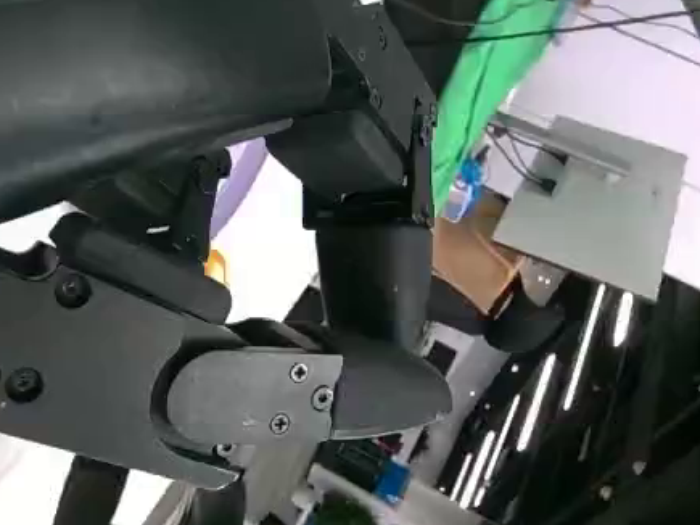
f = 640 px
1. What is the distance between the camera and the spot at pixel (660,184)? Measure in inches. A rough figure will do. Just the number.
58
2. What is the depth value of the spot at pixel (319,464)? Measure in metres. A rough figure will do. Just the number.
5.73
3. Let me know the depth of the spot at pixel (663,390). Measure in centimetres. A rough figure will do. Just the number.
419
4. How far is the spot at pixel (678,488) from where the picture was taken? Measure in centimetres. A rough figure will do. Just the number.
361
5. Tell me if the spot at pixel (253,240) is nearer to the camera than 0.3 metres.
no
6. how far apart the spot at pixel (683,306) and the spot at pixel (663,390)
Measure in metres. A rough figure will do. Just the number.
0.67
